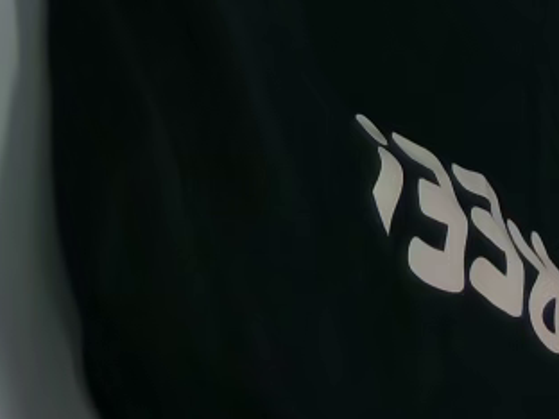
Is the spot at pixel (101, 239) less than 0.1 meters away from where the picture was taken?
Answer:
no
Need to know if the spot at pixel (56, 142) is further from the camera than the spot at pixel (443, 251).
Answer:
no
I'd like to know the distance between the spot at pixel (443, 251) and the spot at pixel (101, 239). (in meters) Digits only.
Answer:
0.166
